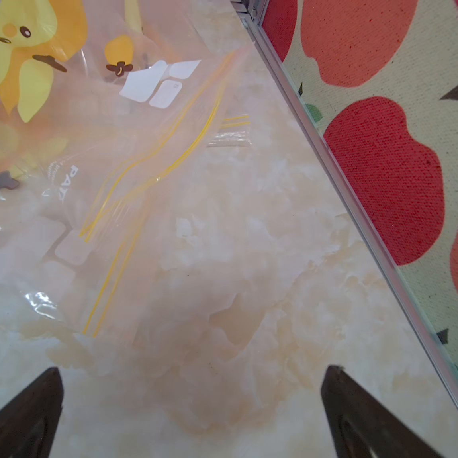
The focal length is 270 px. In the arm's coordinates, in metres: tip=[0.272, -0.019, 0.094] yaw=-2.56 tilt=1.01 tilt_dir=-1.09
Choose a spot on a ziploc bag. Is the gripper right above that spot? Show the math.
Ziploc bag: pixel (24, 188)
Going straight down, the gripper lands at: (170, 390)
Error right in the image ≈ -0.123 m
Error up in the image ≈ 0.130 m
Image right, in the arm's axes = (cos(yaw), sin(yaw)) = (cos(-2.56), sin(-2.56)) = (-0.836, -0.549)
Image up, in the arm's axes = (-sin(yaw), cos(yaw)) = (0.549, -0.836)
Move = error right · image right + error up · image up = -0.123 · (-0.836, -0.549) + 0.130 · (0.549, -0.836) = (0.174, -0.041) m
New position = tip + move = (0.272, -0.019) + (0.174, -0.041) = (0.446, -0.060) m
Distance to move = √(0.174² + (-0.041)²) = 0.179 m
Lined up (within 0.02 m)? 0.179 ≥ 0.02, so no
